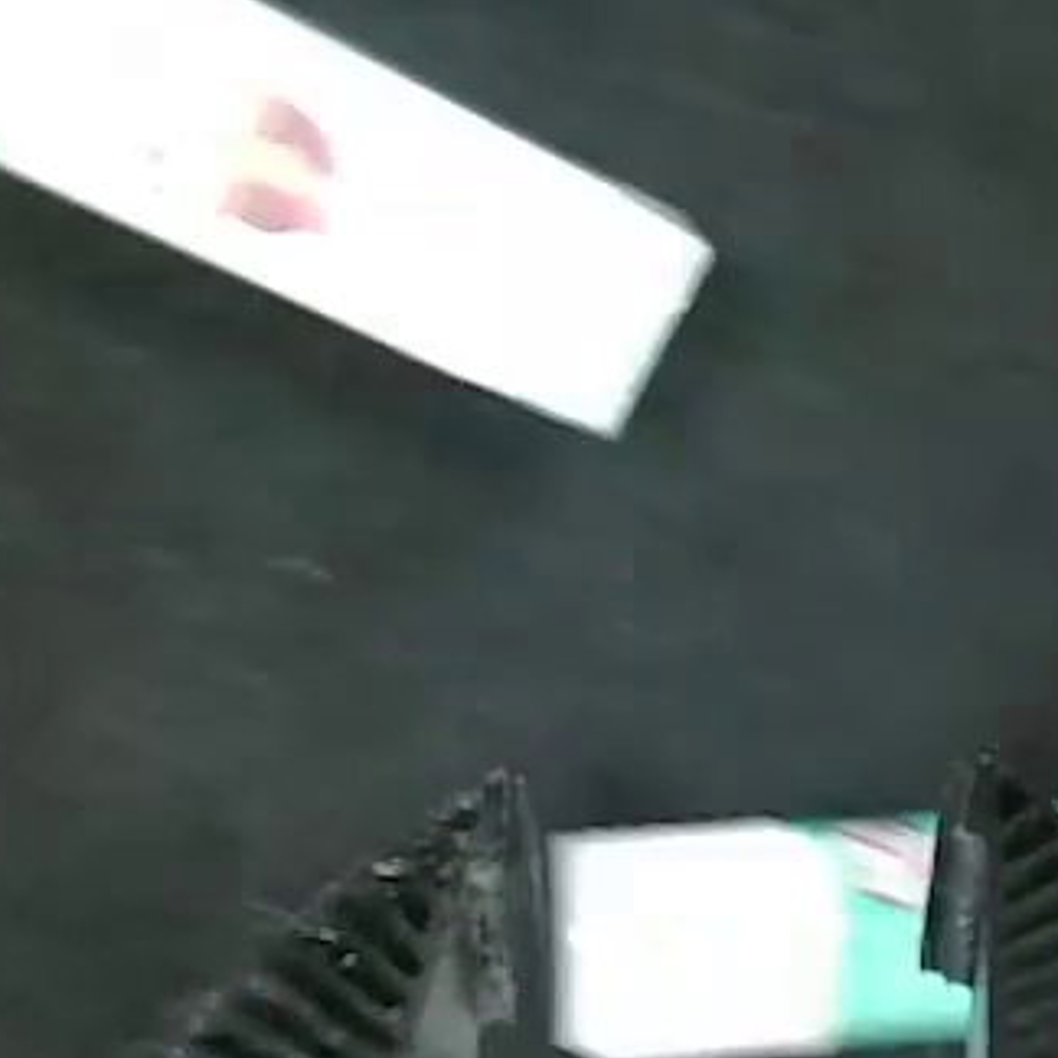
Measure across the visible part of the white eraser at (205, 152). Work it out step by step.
Actual size ~ 1.9 cm
Endpoints: (164, 242), (273, 5)
Size in the image = sqrt((273 - 164)**2 + (242 - 5)**2) = 261 px
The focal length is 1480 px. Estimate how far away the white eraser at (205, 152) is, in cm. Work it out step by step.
Depth = focal length * actual size / size in the image = 1480 * 1.9 / 261 = 10.8 cm
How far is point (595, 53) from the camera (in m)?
0.120
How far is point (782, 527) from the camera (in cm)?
13.6
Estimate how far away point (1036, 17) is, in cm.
12.3
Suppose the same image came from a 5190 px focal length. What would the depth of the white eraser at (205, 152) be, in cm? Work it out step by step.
Depth = focal length * actual size / size in the image = 5190 * 1.9 / 261 = 37.8 cm
